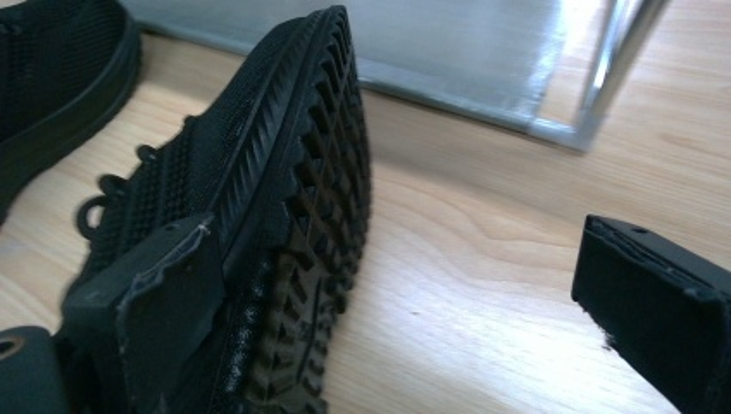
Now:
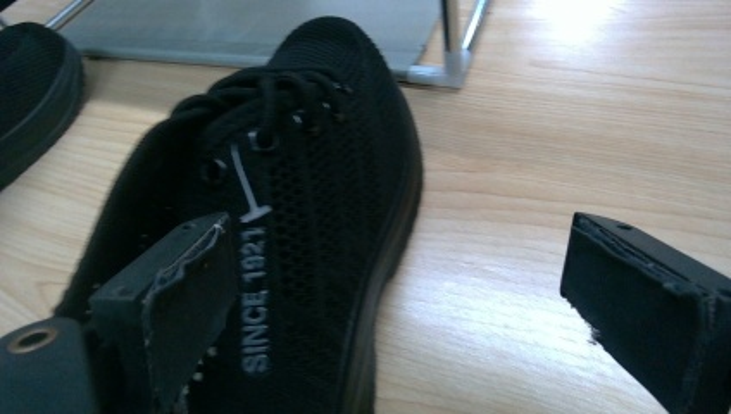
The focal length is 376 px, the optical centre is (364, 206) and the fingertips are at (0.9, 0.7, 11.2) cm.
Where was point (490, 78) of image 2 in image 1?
[618, 146]
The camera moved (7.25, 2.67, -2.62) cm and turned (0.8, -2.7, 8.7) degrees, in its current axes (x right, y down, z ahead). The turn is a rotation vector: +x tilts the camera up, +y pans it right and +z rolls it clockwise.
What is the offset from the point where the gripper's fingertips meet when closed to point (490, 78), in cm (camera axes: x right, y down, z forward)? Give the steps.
Match in image 1: (618, 146)
Lens distortion: small
With the camera's turn undone = (618, 146) rotated by (-0.8, 2.7, -8.7) degrees = (632, 109)
Disparity in x = 632 - 490 = 142 px
Pixels from centre = 632 - 364 = 268 px
Depth = (focal length * move right - pixels from centre * move ahead) / disparity = (376 * 7.25 - 268 * (-2.62)) / 142 = (2726 - (-702.16)) / 142 = 3428.16 / 142 = 24.1 cm
Right of the camera = (x - centre x) * depth / focal length = (490 - 364) * 24.1 / 376 = 8.1 cm
Down from the camera = (y - centre y) * depth / focal length = (78 - 206) * 24.1 / 376 = -8.2 cm
From the fingertips = (right, down, depth) - fingertips = (8.1, -8.2, 24.1) - (0.9, 0.7, 11.2) = (7.2, -8.9, 12.9) cm
Between the fingers? no
